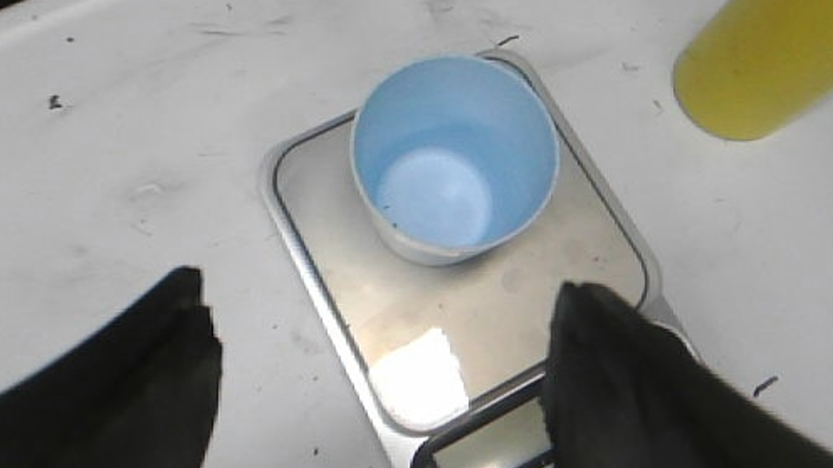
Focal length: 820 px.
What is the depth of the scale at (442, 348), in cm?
37.0
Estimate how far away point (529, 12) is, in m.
0.455
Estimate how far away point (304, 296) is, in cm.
39.4
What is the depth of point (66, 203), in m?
0.402
